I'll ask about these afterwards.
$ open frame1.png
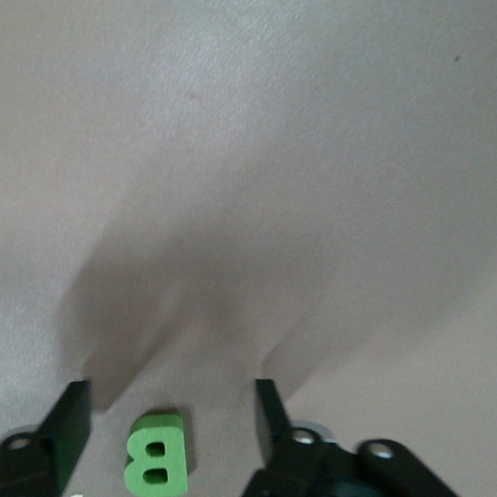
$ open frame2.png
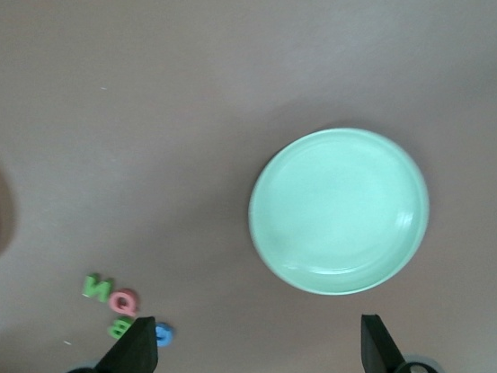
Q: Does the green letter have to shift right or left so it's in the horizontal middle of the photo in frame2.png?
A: Right
